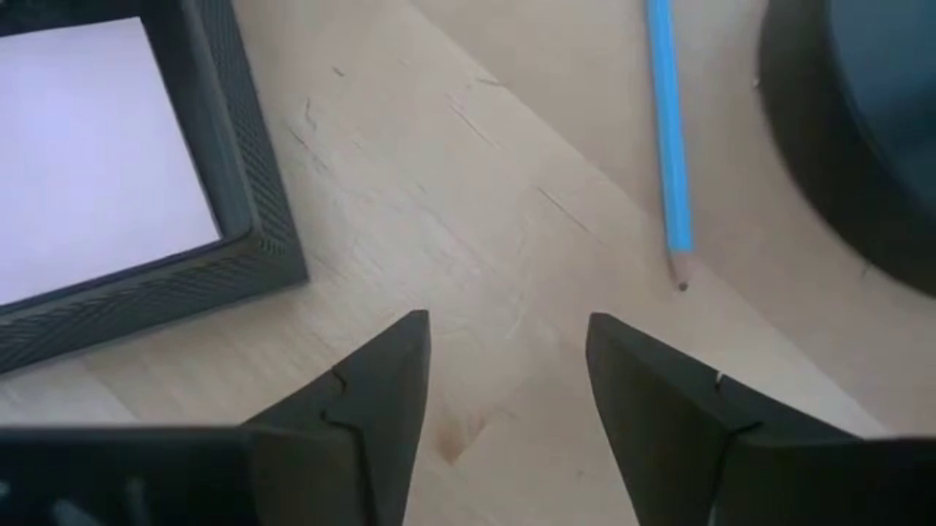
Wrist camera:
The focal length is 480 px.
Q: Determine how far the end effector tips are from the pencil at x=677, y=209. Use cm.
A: Approximately 7.9 cm.
